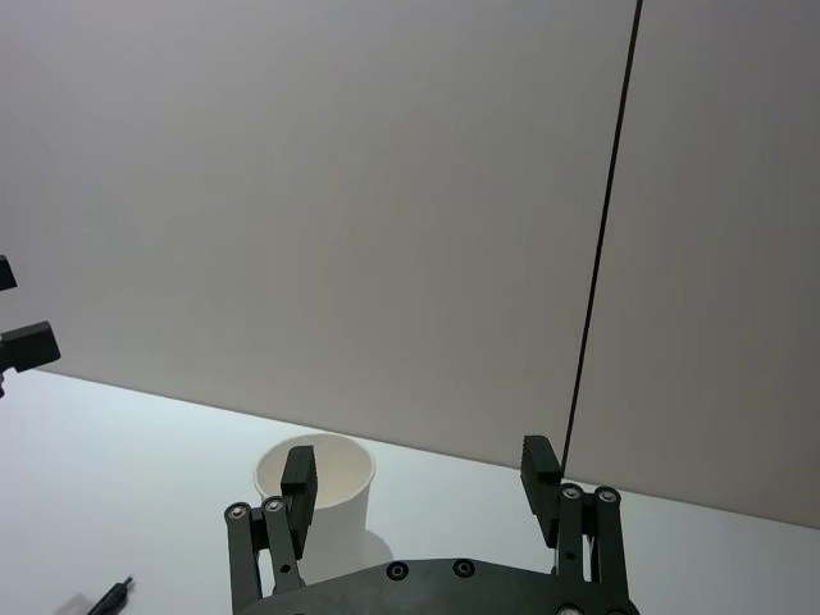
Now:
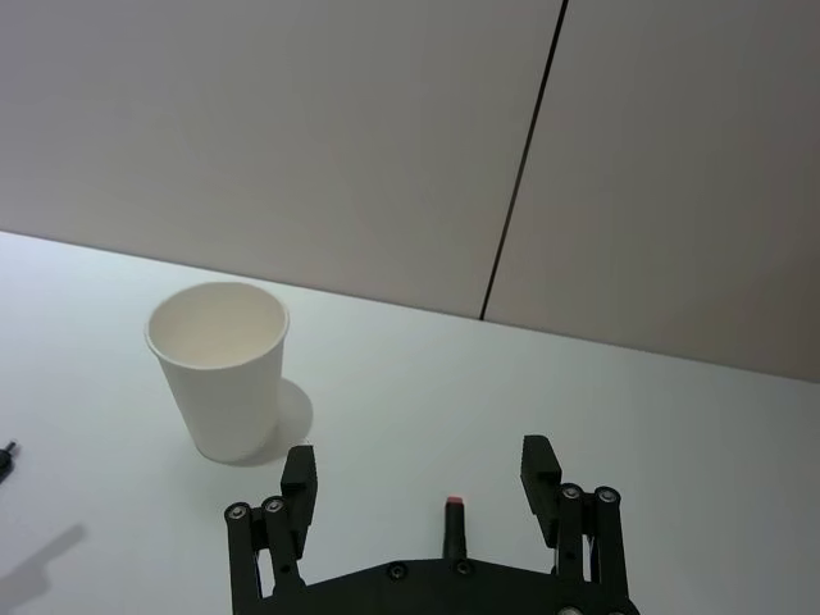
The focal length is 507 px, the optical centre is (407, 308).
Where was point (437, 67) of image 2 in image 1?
[504, 250]
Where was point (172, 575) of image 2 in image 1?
out of view
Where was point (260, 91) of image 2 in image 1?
[359, 275]
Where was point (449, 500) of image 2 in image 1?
out of view
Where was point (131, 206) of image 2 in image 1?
[248, 369]
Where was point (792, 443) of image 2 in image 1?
out of view
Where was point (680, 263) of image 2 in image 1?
[766, 418]
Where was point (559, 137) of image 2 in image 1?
[619, 302]
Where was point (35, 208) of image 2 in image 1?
[174, 371]
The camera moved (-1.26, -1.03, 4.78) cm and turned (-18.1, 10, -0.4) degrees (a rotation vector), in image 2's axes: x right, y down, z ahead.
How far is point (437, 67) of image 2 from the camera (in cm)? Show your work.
Match in image 1: (504, 250)
Lens distortion: small
Without the rotation = (504, 250) rotated by (18.1, -10, 0.4) degrees = (419, 79)
Parallax in x = 419 - 437 = -18 px
Pixels from centre = 419 - 407 = 12 px
Depth = (focal length · move right - pixels from centre · move ahead) / parallax = (507 · (-1.26) - 12 · 4.78) / (-18) = (-638.82 - 57.36) / (-18) = -696.18 / (-18) = 38.7 cm
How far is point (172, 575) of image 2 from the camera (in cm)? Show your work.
Match in image 1: out of view, so can't triangulate
Estimated depth ≈ 31.7 cm
